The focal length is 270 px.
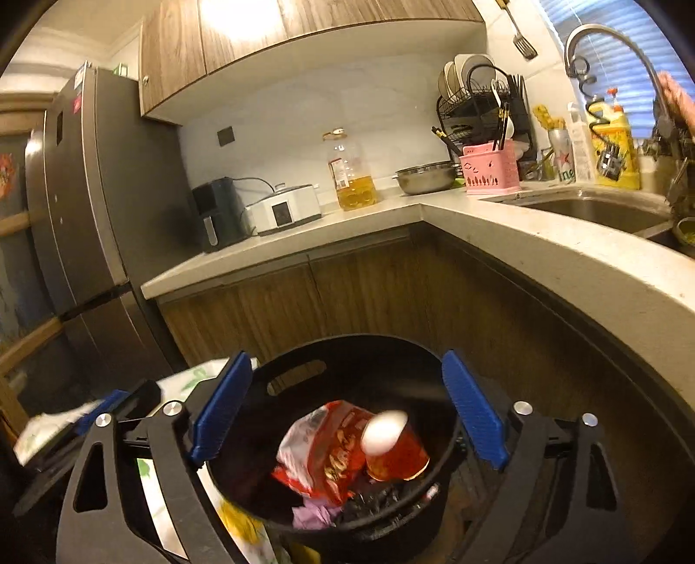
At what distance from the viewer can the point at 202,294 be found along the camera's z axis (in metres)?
0.78

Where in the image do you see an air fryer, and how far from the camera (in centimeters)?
[217,213], 99.9 centimeters

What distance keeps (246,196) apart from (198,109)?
0.55m

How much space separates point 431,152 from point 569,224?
1081 millimetres

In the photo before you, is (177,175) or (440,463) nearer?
(440,463)

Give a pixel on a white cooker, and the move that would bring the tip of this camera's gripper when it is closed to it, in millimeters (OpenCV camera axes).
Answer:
(282, 208), offset (-227, -304, 787)

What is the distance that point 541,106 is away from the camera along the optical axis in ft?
1.71

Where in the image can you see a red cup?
[398, 460]

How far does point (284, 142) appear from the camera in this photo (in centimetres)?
111.5

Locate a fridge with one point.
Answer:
[87, 243]

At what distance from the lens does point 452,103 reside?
2.869 ft

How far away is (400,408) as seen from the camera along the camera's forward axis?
0.918 feet

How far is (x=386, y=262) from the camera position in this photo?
2.424 feet

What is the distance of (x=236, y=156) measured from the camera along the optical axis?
113.5cm

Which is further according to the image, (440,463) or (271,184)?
(271,184)

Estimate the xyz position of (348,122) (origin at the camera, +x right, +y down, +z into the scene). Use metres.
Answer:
(0.008, -0.748, 1.083)

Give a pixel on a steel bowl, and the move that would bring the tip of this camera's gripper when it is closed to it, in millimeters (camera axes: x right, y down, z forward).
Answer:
(426,178), offset (305, -439, 811)

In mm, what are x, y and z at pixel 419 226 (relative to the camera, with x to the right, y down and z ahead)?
(198, -155, 699)

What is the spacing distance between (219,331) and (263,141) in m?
0.89

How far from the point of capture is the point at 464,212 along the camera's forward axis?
0.38m

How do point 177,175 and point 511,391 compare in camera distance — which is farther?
point 177,175

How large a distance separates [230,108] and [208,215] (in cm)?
61.1

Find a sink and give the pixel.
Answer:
[587,213]
